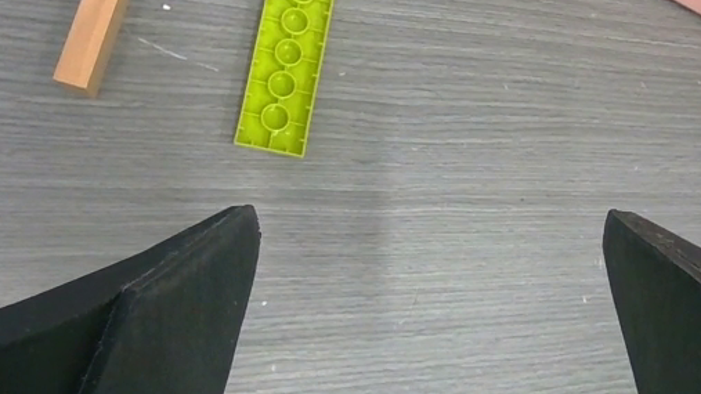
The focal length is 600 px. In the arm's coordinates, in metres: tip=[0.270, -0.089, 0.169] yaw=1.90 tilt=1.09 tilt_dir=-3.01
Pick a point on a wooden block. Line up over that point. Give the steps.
Wooden block: pixel (100, 15)
Where the gripper would land: (320, 240)
Gap right in the image ≈ -0.100 m
Gap up in the image ≈ 0.090 m
Image right, in the arm's axes = (cos(yaw), sin(yaw)) = (cos(1.90), sin(1.90)) = (-0.323, 0.946)
Image up, in the arm's axes = (-sin(yaw), cos(yaw)) = (-0.946, -0.323)
Move = gap right × image right + gap up × image up = -0.100 × (-0.323, 0.946) + 0.090 × (-0.946, -0.323) = (-0.053, -0.124) m
Target = tip + move = (0.270, -0.089) + (-0.053, -0.124) = (0.217, -0.213) m
Distance to move = √((-0.053)² + (-0.124)²) = 0.135 m
Lined up to begin with (within 0.02 m)? 0.135 ≥ 0.02, so no
